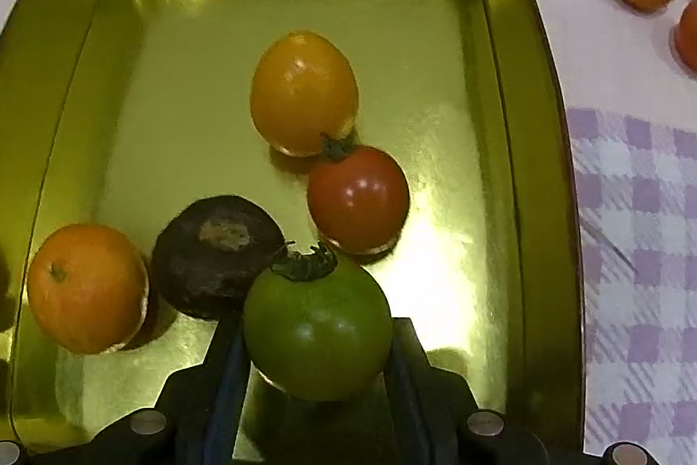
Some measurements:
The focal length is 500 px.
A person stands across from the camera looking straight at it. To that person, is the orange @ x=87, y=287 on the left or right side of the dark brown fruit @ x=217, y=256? Right.
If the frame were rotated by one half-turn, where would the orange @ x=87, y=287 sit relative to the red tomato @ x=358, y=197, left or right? Right.
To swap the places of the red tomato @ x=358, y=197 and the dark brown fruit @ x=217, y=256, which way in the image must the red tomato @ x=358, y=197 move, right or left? Left.
